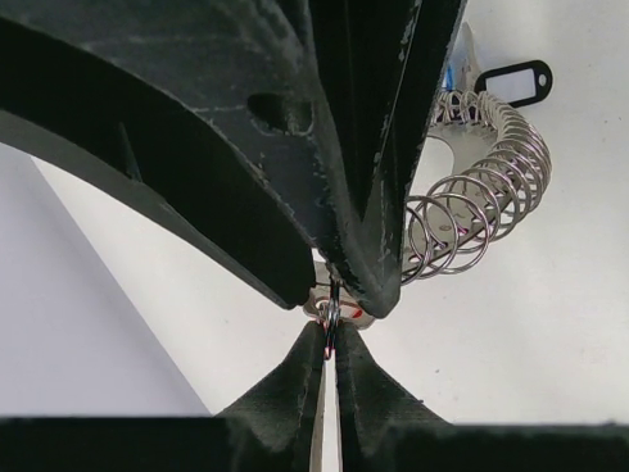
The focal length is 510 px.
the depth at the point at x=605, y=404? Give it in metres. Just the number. 0.368
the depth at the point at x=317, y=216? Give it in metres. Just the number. 0.087
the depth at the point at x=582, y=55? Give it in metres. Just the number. 0.259
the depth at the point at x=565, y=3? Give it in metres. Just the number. 0.251
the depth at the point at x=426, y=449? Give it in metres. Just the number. 0.032
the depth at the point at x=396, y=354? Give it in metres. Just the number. 0.464
